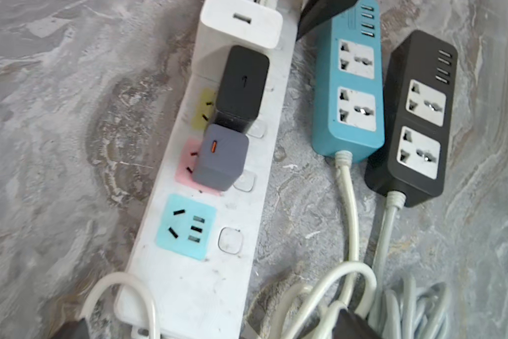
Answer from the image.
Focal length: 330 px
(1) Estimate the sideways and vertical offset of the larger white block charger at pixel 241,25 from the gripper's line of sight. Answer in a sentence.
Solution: To point right at the larger white block charger at pixel 241,25, I need to shift 2.0 cm to the right and 5.2 cm up.
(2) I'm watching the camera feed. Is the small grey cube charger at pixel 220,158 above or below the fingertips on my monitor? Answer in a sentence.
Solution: The small grey cube charger at pixel 220,158 appears above the fingertips in the image.
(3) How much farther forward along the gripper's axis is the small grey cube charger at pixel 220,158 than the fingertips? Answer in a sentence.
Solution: To be level with the small grey cube charger at pixel 220,158, the gripper must still advance 11.7 cm.
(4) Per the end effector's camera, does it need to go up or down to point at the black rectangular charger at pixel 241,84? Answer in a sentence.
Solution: In my own camera frame, to point at the black rectangular charger at pixel 241,84 I have to go up.
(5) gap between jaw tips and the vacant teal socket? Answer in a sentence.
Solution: The straight-line distance between the gripper tips and the vacant teal socket is 12.7 cm.
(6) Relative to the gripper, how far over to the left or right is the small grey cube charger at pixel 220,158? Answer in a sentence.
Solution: Centering the tool tip on the small grey cube charger at pixel 220,158 calls for a sideways translation of 0.6 cm to the right.
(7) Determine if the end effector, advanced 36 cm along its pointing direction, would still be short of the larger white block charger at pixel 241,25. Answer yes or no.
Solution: No.
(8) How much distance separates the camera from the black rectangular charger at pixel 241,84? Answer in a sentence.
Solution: Along the camera's viewing axis, the black rectangular charger at pixel 241,84 is 21.3 cm out.
